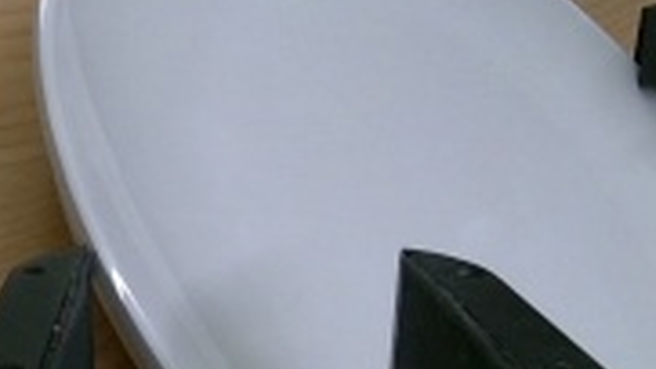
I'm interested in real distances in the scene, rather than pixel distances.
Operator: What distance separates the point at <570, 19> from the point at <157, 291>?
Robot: It comes to 7.3 in.
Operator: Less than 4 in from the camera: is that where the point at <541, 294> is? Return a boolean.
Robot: false
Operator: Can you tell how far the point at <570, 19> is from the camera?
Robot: Roughly 10.1 in from the viewpoint.
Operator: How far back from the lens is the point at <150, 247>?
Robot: That's 4.8 in.
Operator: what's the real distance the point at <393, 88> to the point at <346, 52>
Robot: I get 0.6 in.
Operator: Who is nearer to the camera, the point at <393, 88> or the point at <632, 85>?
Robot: Pretty sure it's the point at <393, 88>.
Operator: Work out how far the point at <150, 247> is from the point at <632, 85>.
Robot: It's about 7.1 in.
